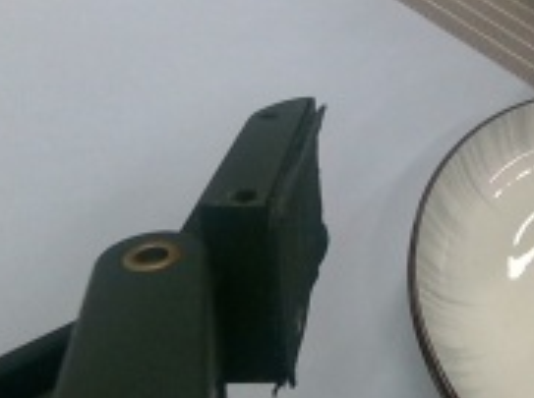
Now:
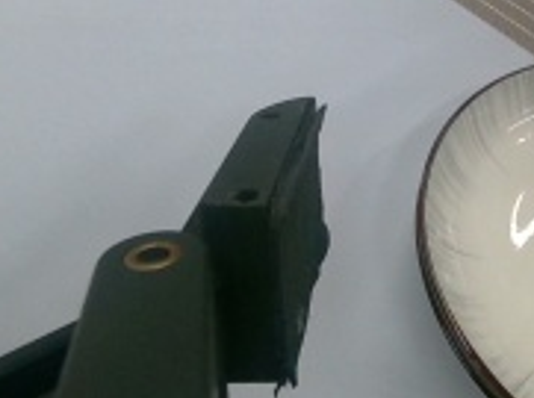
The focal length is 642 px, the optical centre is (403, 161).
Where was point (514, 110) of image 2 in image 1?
[505, 151]
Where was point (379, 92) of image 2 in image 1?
[369, 132]
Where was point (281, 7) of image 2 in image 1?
[269, 47]
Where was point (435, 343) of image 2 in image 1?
[433, 392]
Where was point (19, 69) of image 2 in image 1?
[12, 130]
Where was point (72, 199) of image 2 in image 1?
[69, 262]
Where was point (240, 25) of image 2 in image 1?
[229, 69]
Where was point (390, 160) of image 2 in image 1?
[383, 203]
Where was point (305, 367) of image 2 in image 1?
out of view
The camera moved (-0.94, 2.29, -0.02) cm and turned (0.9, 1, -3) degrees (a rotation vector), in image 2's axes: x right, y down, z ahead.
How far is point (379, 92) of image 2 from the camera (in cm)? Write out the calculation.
Same point in image 1: (369, 132)
Lens distortion: small
Corrected for the turn = (369, 132) rotated by (-0.9, -1, 3) degrees = (359, 140)
Shift in y = 140 − 92 = 48 px
Pixels from centre = 140 − 161 = -21 px
Depth = (focal length × move down − pixels from centre × move ahead) / shift = (642 × 2.29 − (-21) × (-0.02)) / 48 = (1470.18 − 0.42) / 48 = 1469.76 / 48 = 30.6 cm
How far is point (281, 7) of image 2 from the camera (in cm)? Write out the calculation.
Same point in image 1: (269, 47)
Lens distortion: small
Corrected for the turn = (269, 47) rotated by (-0.9, -1, 3) degrees = (264, 50)
Shift in y = 50 − 7 = 43 px
Pixels from centre = 50 − 161 = -111 px
Depth = (focal length × move down − pixels from centre × move ahead) / shift = (642 × 2.29 − (-111) × (-0.02)) / 43 = (1470.18 − 2.22) / 43 = 1467.96 / 43 = 34.1 cm
